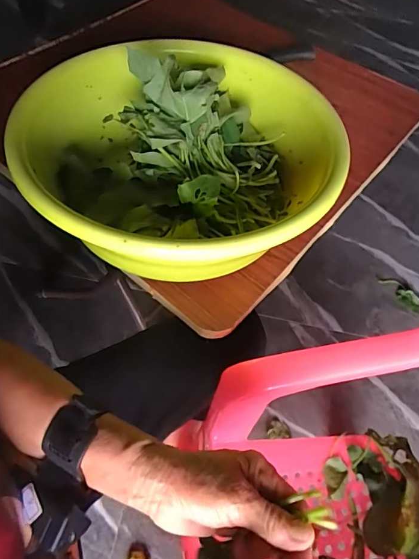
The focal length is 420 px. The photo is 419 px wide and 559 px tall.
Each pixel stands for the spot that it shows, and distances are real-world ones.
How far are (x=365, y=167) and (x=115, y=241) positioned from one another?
418 millimetres

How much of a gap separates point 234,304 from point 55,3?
205.7 cm

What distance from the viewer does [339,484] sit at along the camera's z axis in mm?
517

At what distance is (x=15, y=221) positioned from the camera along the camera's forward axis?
1100 millimetres

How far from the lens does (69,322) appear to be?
37.18 inches

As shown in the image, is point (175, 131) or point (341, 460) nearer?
point (175, 131)

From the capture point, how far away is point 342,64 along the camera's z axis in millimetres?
734

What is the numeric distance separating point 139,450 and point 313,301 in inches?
30.45

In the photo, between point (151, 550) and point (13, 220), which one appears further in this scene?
point (13, 220)

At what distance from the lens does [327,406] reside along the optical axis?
0.913m

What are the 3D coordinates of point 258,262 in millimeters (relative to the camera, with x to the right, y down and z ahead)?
(56, -22, 487)

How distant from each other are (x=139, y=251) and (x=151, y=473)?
164 mm

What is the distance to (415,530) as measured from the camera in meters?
0.462

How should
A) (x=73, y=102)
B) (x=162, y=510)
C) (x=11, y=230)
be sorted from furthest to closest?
(x=11, y=230)
(x=73, y=102)
(x=162, y=510)

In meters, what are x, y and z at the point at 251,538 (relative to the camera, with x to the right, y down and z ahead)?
(0.030, 0.187, 0.320)

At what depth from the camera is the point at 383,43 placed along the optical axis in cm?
165.4

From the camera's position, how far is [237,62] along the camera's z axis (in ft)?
1.750

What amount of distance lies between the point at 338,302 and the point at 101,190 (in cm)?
73.8

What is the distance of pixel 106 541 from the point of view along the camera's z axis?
735 mm

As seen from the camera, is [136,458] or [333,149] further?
[333,149]

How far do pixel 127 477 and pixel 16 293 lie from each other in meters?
0.783

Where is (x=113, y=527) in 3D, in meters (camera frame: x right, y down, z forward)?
(-0.168, 0.423, 0.749)

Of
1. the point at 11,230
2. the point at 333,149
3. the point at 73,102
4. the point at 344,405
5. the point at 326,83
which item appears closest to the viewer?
the point at 333,149
